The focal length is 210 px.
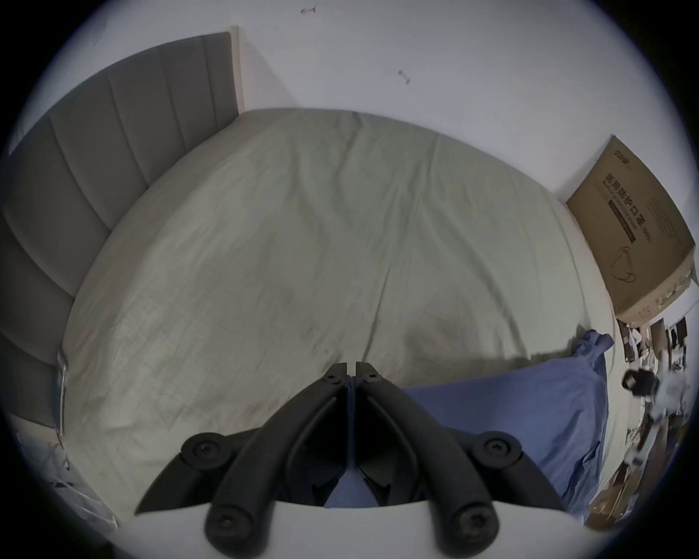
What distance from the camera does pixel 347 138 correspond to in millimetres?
419

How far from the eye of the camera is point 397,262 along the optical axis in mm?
252

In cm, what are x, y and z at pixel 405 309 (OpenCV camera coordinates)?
(6.2, 3.3, 22.2)

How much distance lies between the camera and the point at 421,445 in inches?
1.84

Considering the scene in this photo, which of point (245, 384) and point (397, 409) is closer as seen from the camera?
point (397, 409)

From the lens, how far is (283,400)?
0.16 metres

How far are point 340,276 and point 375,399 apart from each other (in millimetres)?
168

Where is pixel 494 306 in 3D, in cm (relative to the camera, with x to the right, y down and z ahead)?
(19.9, 3.6, 23.8)

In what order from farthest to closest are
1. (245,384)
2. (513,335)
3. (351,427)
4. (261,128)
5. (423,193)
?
1. (261,128)
2. (423,193)
3. (513,335)
4. (245,384)
5. (351,427)

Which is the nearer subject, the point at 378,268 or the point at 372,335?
the point at 372,335

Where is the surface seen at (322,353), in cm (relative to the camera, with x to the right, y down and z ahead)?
(-2.6, 7.0, 19.1)

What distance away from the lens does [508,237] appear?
31.6cm

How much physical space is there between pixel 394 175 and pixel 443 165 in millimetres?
173

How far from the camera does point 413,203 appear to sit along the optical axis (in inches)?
12.38

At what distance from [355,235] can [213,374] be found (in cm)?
23.4

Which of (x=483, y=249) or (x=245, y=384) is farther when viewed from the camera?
(x=483, y=249)

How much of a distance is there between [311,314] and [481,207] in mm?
383

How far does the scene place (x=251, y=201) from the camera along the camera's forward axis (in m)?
0.28

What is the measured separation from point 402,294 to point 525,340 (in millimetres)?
202

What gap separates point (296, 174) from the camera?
324 mm

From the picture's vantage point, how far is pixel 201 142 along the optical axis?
41.3 cm

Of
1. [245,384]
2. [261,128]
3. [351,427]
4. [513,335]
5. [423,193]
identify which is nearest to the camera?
[351,427]

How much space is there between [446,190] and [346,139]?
0.850 feet
